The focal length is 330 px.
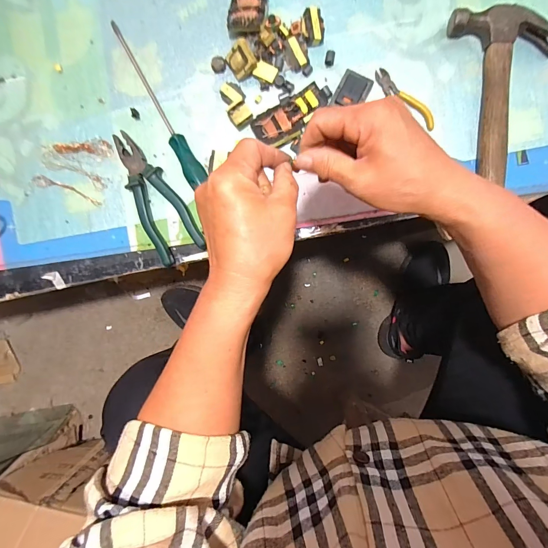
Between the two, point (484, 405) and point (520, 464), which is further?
point (484, 405)

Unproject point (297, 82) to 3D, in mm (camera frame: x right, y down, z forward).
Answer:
(33, -269, 455)

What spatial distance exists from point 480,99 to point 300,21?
0.854 ft

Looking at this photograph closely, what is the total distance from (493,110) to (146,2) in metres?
0.502

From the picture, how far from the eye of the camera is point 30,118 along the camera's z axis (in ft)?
1.622

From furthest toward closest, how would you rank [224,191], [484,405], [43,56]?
[43,56]
[484,405]
[224,191]

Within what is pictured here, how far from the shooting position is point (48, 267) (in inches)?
20.00

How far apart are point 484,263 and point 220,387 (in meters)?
0.218

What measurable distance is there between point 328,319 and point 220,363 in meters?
0.543

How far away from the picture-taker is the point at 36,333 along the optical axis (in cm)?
82.1

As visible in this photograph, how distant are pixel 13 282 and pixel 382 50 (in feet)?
2.129

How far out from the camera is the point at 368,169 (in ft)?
0.773

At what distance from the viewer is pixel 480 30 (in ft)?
1.333

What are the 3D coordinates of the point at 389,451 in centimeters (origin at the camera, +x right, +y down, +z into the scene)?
(9.5, 14.6, 27.0)

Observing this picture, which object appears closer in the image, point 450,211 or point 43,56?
point 450,211

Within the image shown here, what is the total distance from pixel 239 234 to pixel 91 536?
0.216 m

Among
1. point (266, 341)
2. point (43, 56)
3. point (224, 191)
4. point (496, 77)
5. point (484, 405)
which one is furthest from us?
point (266, 341)

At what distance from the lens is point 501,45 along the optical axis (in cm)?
40.4

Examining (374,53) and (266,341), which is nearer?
(374,53)

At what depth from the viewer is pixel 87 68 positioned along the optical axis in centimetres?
48.1

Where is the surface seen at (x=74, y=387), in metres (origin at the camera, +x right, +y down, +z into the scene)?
(-0.500, 0.284, 0.818)

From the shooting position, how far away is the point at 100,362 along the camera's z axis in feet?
2.653

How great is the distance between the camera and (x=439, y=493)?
22.4 centimetres
